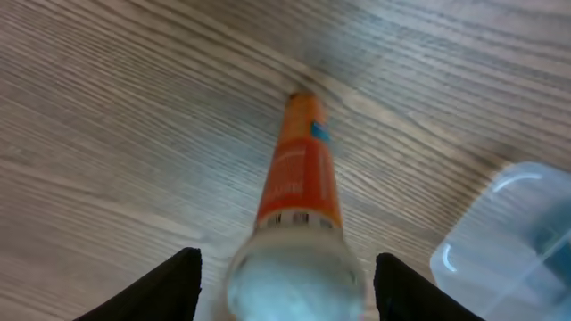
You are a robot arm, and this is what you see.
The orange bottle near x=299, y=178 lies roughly three centimetres from the fingertips.
